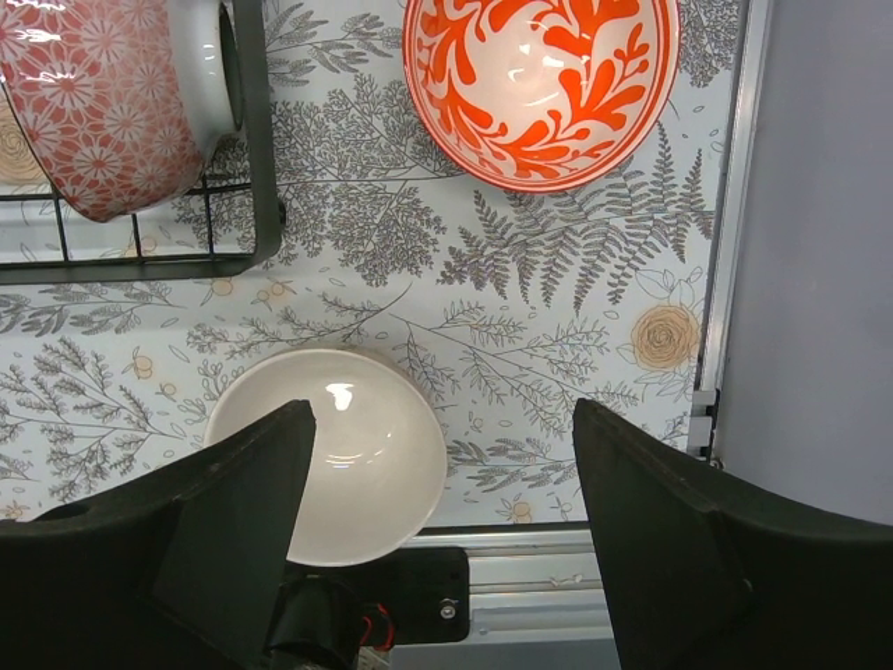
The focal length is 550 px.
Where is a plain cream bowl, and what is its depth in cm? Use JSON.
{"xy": [377, 478], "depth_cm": 31.9}
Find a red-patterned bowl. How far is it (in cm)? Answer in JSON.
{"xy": [537, 94], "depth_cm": 26.8}
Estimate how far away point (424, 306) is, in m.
0.31
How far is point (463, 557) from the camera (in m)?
0.36
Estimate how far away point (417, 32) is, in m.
0.22
